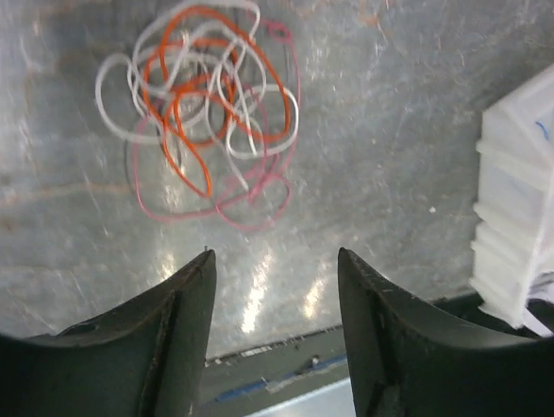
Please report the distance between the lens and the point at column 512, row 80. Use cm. Somewhere near 32.5 centimetres.
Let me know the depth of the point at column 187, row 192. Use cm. Roughly 23.2 centimetres.
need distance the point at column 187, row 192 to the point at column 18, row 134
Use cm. Straight line: 9.1 centimetres.
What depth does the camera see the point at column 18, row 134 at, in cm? About 17.3 centimetres.
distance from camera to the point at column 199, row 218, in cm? Roughly 24.7 centimetres.
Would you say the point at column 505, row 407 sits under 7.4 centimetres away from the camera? Yep.
